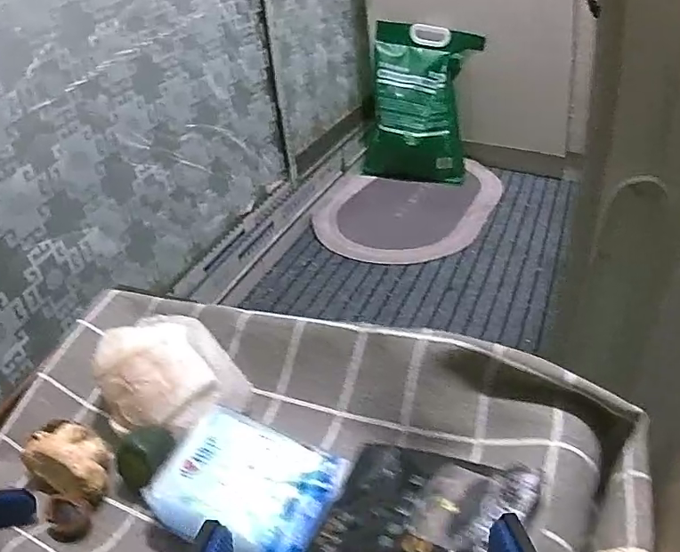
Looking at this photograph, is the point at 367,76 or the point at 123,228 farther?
the point at 367,76

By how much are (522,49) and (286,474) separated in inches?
51.23

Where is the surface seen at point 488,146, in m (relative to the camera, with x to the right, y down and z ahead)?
(0.394, -0.364, 1.427)

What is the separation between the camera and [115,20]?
669 mm

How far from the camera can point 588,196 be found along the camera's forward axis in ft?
1.637

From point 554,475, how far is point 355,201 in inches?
46.24

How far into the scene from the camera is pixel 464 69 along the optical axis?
1322 mm

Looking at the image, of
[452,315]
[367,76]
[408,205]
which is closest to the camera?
[452,315]

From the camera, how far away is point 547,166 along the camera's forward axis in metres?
1.381

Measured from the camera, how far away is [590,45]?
114.2 cm

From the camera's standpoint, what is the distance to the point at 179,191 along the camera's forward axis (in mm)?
877

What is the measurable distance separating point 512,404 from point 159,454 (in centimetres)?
15.1

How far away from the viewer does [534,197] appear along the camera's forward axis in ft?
4.287

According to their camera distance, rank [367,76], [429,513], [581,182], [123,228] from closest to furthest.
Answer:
[429,513]
[581,182]
[123,228]
[367,76]

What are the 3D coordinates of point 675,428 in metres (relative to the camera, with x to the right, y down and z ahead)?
(0.137, 0.056, 0.186)

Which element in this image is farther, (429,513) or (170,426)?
(170,426)

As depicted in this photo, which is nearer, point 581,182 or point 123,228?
point 581,182

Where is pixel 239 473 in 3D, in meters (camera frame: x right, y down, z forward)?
(-0.039, 0.074, 0.197)

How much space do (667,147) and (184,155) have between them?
0.711 metres

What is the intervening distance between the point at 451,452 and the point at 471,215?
1.085 metres

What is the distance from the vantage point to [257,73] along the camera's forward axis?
3.308 ft

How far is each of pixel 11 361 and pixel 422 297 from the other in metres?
0.710

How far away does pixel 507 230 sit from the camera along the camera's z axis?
118.8 centimetres
